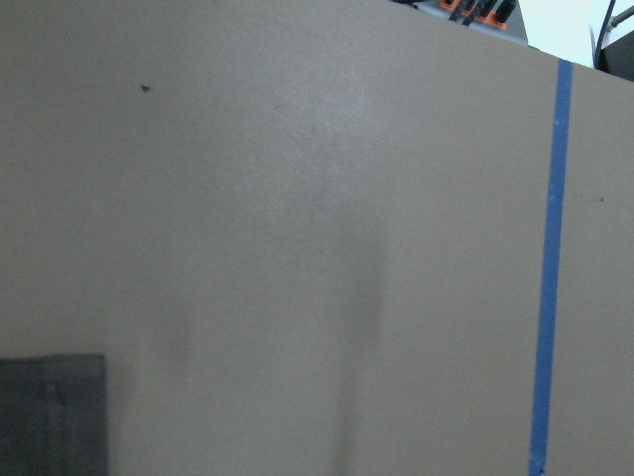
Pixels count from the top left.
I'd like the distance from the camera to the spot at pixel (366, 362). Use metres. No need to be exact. Approx. 0.23 m
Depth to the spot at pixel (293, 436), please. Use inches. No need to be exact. Approx. 8 in
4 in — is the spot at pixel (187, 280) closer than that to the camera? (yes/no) No
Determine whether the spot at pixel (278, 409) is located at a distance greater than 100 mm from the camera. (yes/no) Yes
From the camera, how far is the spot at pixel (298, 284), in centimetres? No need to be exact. Approx. 22 cm
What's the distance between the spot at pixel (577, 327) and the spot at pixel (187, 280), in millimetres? Approx. 218 mm
